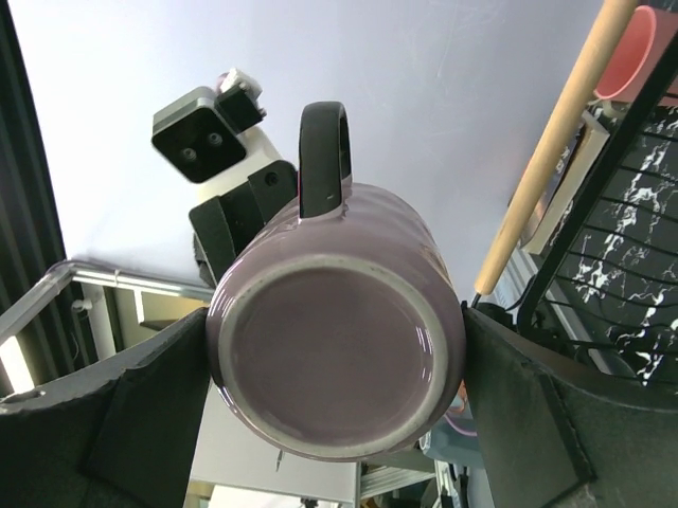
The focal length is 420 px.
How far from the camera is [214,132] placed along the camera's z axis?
23.1cm

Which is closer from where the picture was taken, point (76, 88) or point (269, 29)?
point (269, 29)

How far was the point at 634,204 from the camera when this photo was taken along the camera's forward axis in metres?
0.47

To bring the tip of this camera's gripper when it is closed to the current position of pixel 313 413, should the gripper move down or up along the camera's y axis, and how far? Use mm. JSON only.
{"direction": "down", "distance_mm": 31}

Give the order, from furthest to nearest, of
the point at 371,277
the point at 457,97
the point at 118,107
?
the point at 118,107, the point at 457,97, the point at 371,277

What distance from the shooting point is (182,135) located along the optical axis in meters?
0.23

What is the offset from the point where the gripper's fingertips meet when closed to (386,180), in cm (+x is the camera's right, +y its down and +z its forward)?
(8.3, -16.7, 63.3)

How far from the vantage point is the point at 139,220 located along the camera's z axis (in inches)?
34.48

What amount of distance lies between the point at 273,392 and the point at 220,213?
0.402 feet

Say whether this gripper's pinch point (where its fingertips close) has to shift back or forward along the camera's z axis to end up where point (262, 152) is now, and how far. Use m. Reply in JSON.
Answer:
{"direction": "forward", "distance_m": 0.095}

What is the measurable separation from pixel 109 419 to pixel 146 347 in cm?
2.7

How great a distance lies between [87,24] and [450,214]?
0.70 metres

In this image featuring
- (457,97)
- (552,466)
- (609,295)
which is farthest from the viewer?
(457,97)

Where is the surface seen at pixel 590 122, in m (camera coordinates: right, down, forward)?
(0.338, -0.186, 0.560)

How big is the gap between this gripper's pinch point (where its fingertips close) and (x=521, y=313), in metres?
0.30

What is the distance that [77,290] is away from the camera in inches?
110.14

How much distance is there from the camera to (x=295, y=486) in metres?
2.29

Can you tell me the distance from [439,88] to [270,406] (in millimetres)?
661

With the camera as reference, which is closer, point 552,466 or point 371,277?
point 552,466

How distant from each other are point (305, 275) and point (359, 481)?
2560 millimetres

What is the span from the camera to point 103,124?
0.76m

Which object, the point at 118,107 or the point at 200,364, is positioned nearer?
the point at 200,364

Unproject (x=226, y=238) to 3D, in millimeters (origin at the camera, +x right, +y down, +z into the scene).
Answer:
(-63, -11, 224)

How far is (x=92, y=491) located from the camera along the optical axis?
0.07 metres

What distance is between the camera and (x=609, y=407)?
62 mm

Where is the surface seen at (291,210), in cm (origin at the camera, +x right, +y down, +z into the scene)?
(-1.8, -1.7, 14.8)

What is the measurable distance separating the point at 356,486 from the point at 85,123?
224.1 centimetres
